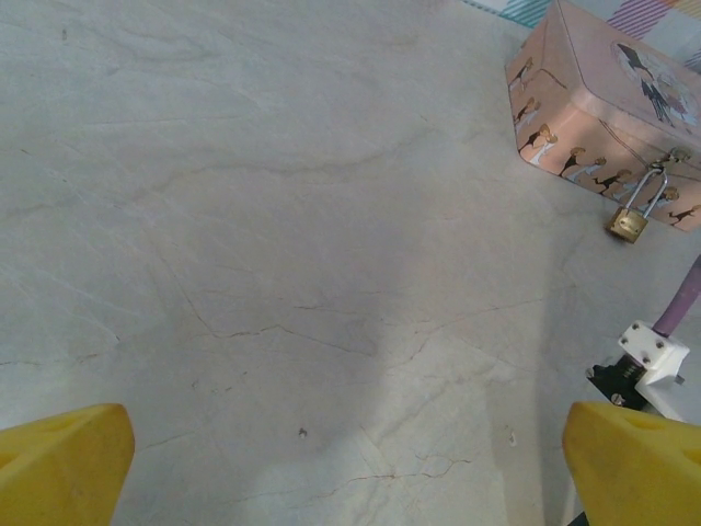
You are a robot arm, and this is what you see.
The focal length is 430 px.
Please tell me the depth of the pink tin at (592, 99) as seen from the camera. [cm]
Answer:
36.6 cm
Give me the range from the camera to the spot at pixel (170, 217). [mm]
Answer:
257 mm
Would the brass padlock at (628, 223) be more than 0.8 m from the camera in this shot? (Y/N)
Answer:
N
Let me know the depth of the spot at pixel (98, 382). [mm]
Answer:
201 mm
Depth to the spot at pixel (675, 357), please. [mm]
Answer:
195 mm
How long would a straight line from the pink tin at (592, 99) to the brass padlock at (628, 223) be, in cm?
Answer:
12.8 cm
